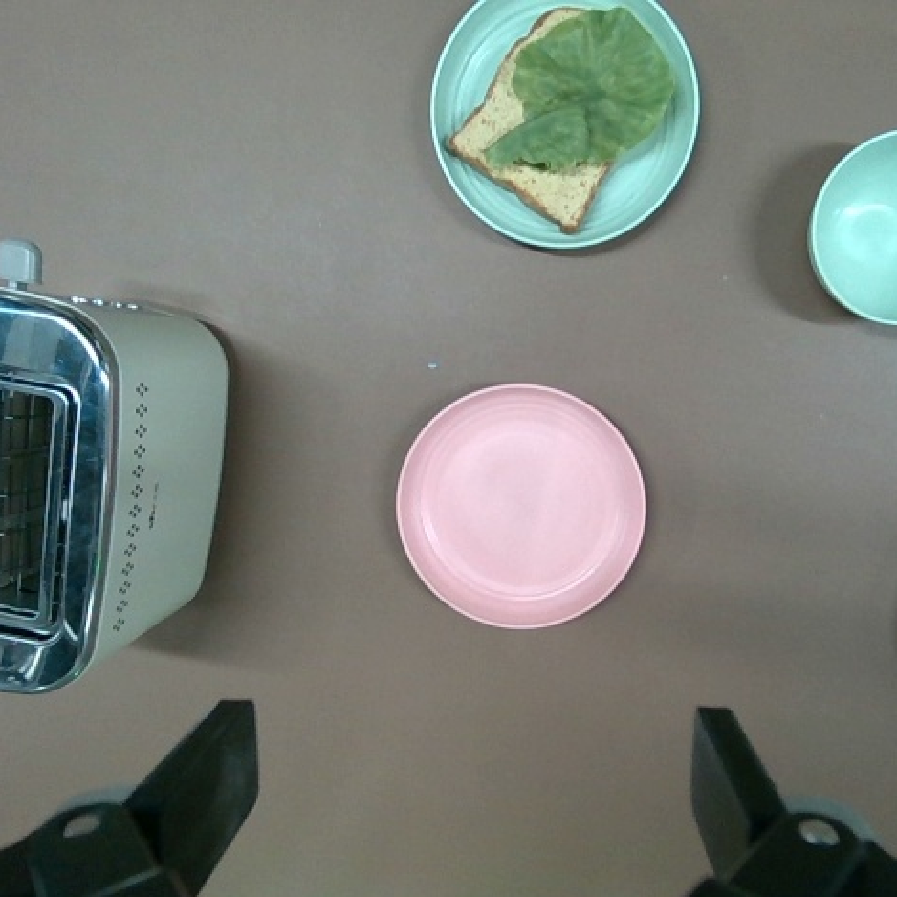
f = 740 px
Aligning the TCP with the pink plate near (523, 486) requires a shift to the right.
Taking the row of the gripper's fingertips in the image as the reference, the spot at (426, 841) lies below it.
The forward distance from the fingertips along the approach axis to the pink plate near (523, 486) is 448 mm.
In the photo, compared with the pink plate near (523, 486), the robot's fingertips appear lower.
